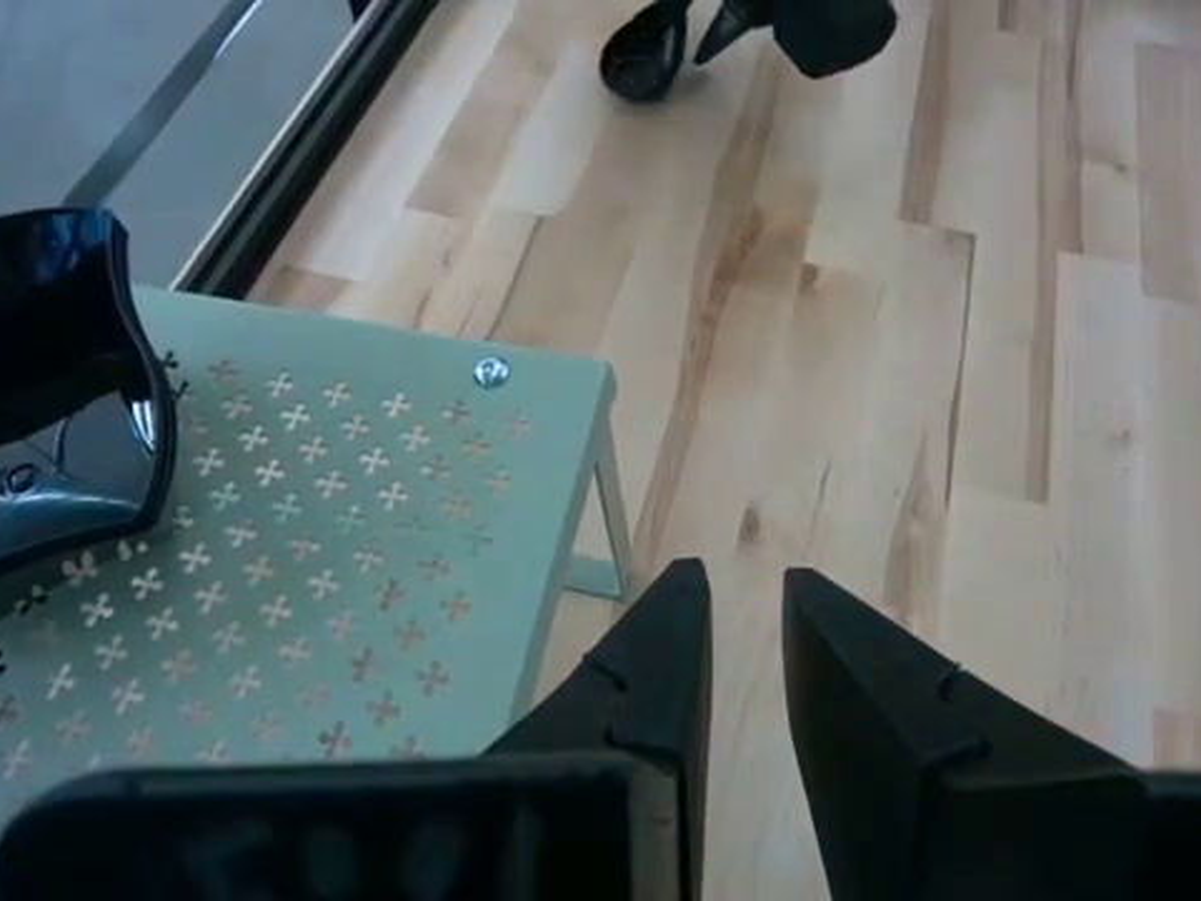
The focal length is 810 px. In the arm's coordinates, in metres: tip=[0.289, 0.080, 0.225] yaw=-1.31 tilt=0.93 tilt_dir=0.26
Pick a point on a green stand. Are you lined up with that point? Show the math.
Green stand: pixel (349, 576)
Spot straight below the gripper: (713, 843)
Gap right in the image ≈ -0.085 m
Gap up in the image ≈ 0.033 m
Image right, in the arm's axes = (cos(yaw), sin(yaw)) = (cos(-1.31), sin(-1.31)) = (0.258, -0.966)
Image up, in the arm's axes = (-sin(yaw), cos(yaw)) = (0.966, 0.258)
Move = gap right · image right + gap up · image up = -0.085 · (0.258, -0.966) + 0.033 · (0.966, 0.258) = (0.010, 0.091) m
Target = tip + move = (0.289, 0.080) + (0.010, 0.091) = (0.299, 0.171) m
Distance to move = √(0.010² + 0.091²) = 0.092 m
Lined up (within 0.02 m)? 0.092 ≥ 0.02, so no
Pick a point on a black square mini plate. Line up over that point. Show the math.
Black square mini plate: pixel (11, 399)
Spot straight below the gripper: (713, 843)
Gap right in the image ≈ -0.174 m
Gap up in the image ≈ 0.076 m
Image right, in the arm's axes = (cos(yaw), sin(yaw)) = (cos(-1.31), sin(-1.31)) = (0.258, -0.966)
Image up, in the arm's axes = (-sin(yaw), cos(yaw)) = (0.966, 0.258)
Move = gap right · image right + gap up · image up = -0.174 · (0.258, -0.966) + 0.076 · (0.966, 0.258) = (0.029, 0.188) m
Target = tip + move = (0.289, 0.080) + (0.029, 0.188) = (0.318, 0.268) m
Distance to move = √(0.029² + 0.188²) = 0.190 m
Already lined up (within 0.02 m)? 0.190 ≥ 0.02, so no
